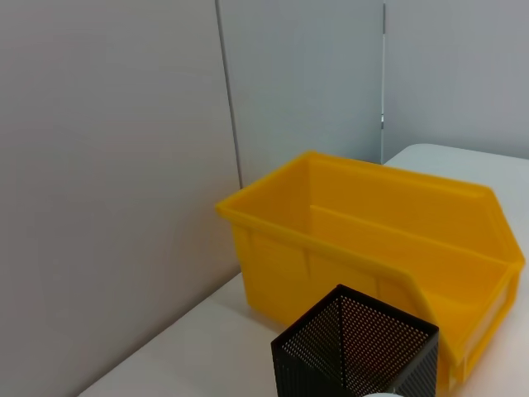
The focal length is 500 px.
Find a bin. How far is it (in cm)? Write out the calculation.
Location: (423, 243)
Endpoints: (234, 194), (510, 306)
Apparent span = √((510 − 234)² + (306 − 194)²) = 298 px
Real span ≈ 25.1 cm
Depth = focal length × real span / apparent span = 500 × 25.1 / 298 = 42.1 cm
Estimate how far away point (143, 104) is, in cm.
41.6
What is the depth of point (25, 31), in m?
0.328
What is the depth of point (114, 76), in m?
0.389
